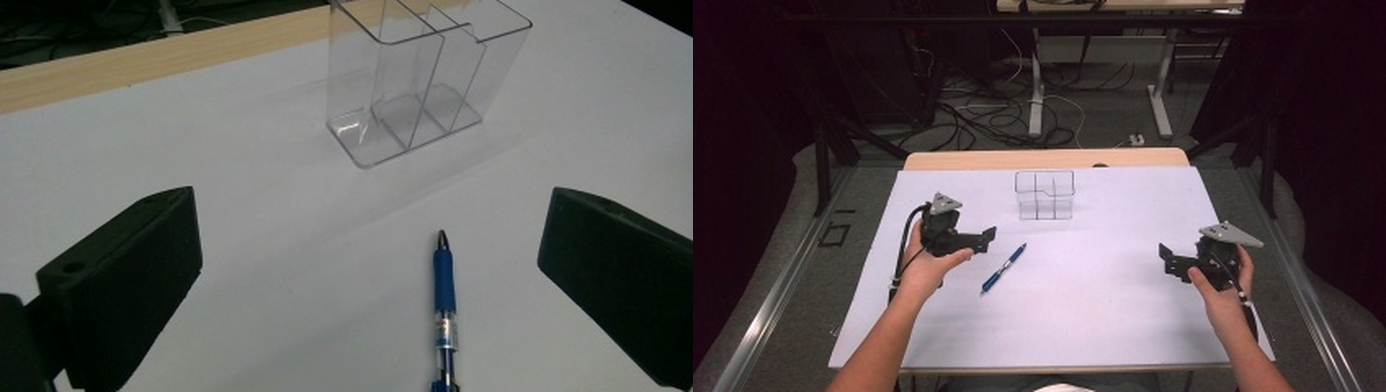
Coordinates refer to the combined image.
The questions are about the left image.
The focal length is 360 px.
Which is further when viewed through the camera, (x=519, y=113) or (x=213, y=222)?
(x=519, y=113)

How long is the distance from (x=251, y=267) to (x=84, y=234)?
10.7 cm

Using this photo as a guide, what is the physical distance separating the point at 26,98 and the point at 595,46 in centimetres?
57.4

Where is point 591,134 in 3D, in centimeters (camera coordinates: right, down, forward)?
(21.1, -5.3, 30.5)

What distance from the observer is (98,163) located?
0.822 feet

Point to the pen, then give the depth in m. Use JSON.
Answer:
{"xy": [444, 307], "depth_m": 0.199}

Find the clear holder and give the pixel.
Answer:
[424,74]

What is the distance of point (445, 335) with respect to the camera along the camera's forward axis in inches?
7.49

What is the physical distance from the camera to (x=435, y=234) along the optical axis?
0.235 metres

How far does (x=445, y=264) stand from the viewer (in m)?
0.215

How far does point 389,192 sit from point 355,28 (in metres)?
0.109

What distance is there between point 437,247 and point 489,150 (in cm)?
10.5

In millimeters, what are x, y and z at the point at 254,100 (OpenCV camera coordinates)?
(-78, -81, 300)

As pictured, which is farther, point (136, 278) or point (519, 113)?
point (519, 113)

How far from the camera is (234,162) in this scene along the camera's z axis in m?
0.259

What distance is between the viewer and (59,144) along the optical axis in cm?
25.9

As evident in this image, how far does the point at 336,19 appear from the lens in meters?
0.213

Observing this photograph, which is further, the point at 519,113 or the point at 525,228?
the point at 519,113

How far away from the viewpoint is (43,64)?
0.340m
